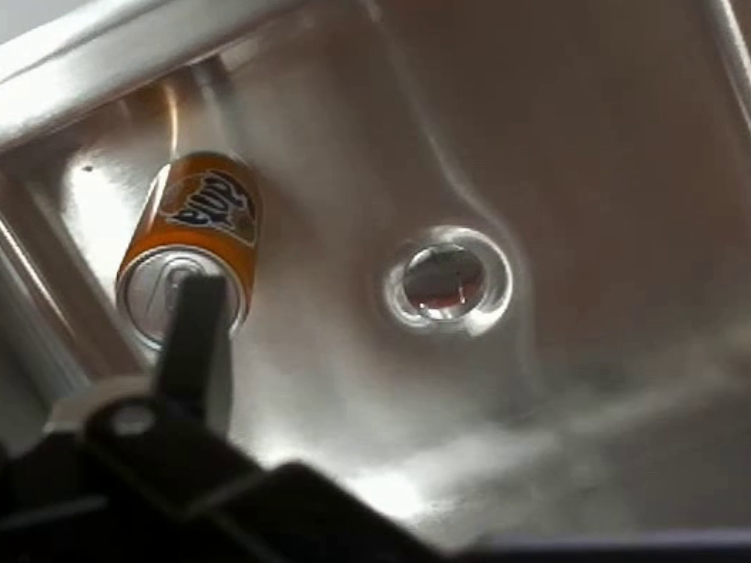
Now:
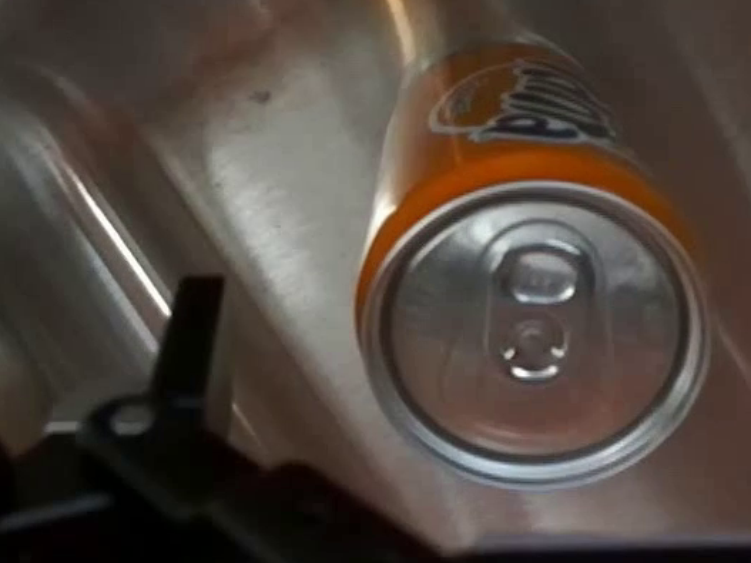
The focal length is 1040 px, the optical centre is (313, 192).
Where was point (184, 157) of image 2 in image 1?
[45, 195]
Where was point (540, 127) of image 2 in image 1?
[194, 218]
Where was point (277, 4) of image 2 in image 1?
[98, 129]
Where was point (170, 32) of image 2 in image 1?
[43, 139]
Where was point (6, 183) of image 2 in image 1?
out of view
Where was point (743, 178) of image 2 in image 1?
[326, 225]
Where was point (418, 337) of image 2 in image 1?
[138, 300]
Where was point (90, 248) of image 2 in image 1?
out of view
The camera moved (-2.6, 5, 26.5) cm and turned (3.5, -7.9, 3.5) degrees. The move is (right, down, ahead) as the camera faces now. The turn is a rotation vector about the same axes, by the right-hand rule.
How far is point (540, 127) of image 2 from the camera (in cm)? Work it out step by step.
Match in image 1: (194, 218)
Lens distortion: small
Without the rotation = (194, 218) rotated by (-3.5, 7.9, -3.5) degrees = (341, 284)
Disparity in x = 341 - 540 = -199 px
Pixels from centre = 341 - 313 = 28 px
Depth = (focal length * move right - pixels from centre * move ahead) / disparity = (1040 * (-2.6) - 28 * 26.5) / (-199) = (-2704 - 742) / (-199) = -3446 / (-199) = 17.3 cm
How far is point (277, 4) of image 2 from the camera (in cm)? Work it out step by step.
Match in image 1: (98, 129)
Lens distortion: small
Without the rotation = (98, 129) rotated by (-3.5, 7.9, -3.5) degrees = (243, 202)
Disparity in y = 202 - 4 = 198 px
Pixels from centre = 202 - 192 = 10 px
Depth = (focal length * move down - pixels from centre * move ahead) / disparity = (1040 * 5 - 10 * 26.5) / 198 = (5200 - 265) / 198 = 4935 / 198 = 24.9 cm
